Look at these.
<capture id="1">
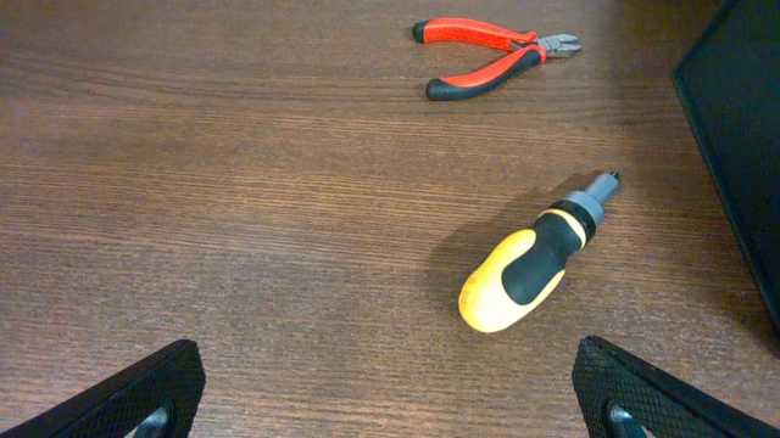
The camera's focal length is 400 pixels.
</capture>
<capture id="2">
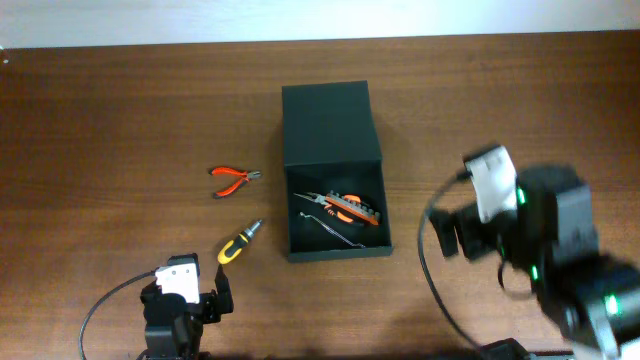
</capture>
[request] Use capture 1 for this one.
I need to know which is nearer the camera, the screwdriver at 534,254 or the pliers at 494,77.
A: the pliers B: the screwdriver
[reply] B
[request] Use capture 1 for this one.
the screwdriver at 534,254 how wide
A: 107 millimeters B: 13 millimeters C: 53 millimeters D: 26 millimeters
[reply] D
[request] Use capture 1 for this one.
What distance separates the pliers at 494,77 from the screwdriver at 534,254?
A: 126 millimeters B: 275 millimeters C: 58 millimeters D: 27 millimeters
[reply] A
